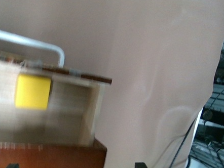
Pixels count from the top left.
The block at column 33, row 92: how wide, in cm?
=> It's about 5cm across.
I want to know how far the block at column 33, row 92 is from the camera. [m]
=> The camera is 0.31m from the block at column 33, row 92.
